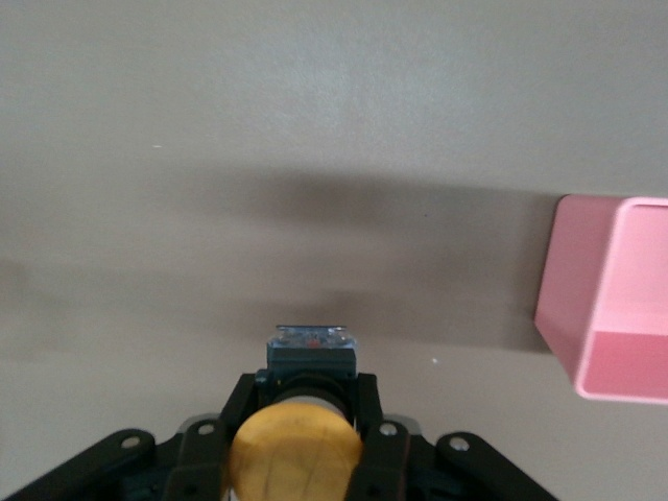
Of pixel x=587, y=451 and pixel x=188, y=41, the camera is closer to pixel x=188, y=41.
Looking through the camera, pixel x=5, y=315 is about 28.9 cm away.
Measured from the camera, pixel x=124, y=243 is 27.3 cm away.
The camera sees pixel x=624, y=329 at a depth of 28.0 cm.
